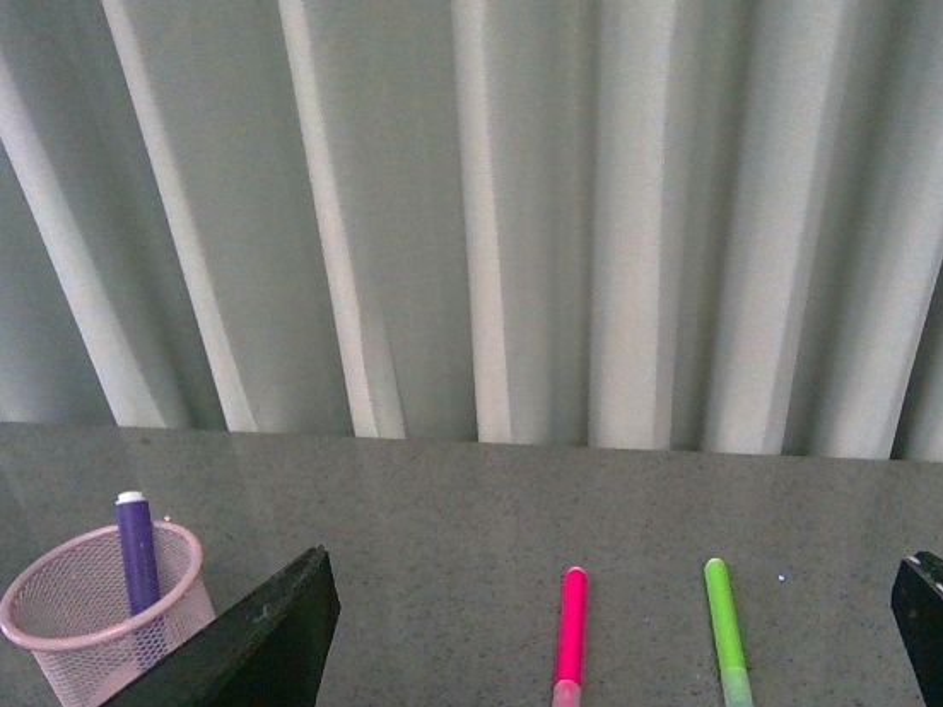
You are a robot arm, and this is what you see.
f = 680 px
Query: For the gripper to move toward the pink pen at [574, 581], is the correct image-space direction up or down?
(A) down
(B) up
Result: A
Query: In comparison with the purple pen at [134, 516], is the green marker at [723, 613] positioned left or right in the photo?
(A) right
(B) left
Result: A
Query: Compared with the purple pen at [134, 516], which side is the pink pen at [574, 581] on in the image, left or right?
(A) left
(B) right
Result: B
